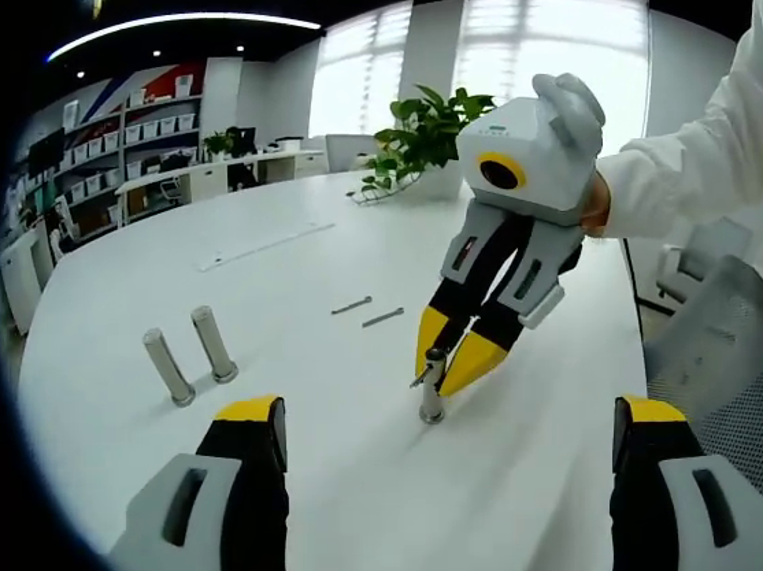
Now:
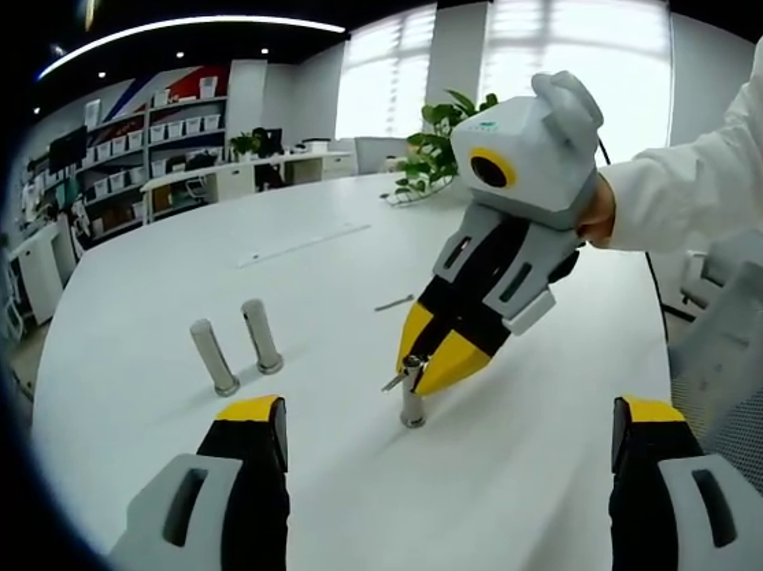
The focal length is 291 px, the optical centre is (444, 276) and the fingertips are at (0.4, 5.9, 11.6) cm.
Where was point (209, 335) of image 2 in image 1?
[161, 344]
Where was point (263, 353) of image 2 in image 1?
[216, 362]
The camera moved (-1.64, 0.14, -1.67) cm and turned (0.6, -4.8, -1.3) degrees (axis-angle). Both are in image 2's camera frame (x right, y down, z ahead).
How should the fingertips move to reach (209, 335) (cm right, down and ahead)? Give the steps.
In image 1: (161, 344)
Lens distortion: too large to triangulate
Estimated depth ≈ 16.1 cm
Right of the camera ≈ -17.5 cm
Down from the camera ≈ 4.4 cm
From the fingertips = (right, down, depth) - fingertips = (-17.5, 4.4, 16.1) - (0.4, 5.9, 11.6) = (-17.9, -1.5, 4.5) cm
Between the fingers? no
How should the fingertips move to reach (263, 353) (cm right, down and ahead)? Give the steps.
In image 1: (216, 362)
Lens distortion: too large to triangulate
Estimated depth ≈ 20.5 cm
Right of the camera ≈ -15.2 cm
Down from the camera ≈ 6.6 cm
From the fingertips = (right, down, depth) - fingertips = (-15.2, 6.6, 20.5) - (0.4, 5.9, 11.6) = (-15.6, 0.7, 8.9) cm
Between the fingers? no
